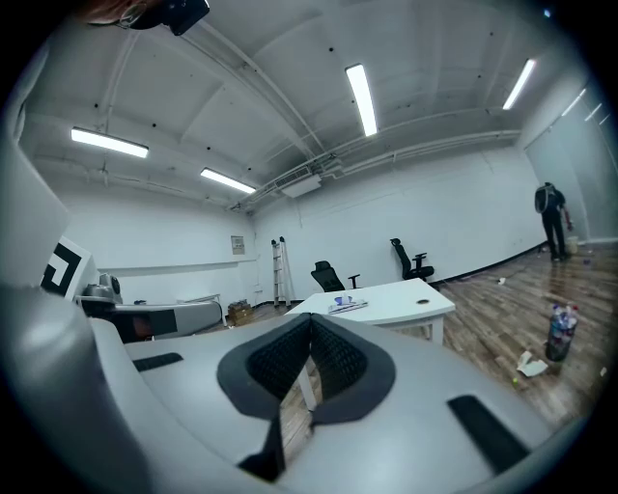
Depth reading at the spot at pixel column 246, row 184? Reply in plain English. The range from the camera to the spot at pixel column 246, row 184 is 2.70 metres.
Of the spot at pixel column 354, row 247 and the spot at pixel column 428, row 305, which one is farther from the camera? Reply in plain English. Ranking the spot at pixel column 428, row 305 and the spot at pixel column 354, row 247 by depth, the farther comes out as the spot at pixel column 354, row 247.
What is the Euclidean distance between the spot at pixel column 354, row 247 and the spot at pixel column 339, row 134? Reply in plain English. The actual distance between the spot at pixel column 354, row 247 and the spot at pixel column 339, row 134 is close to 2.56 metres.
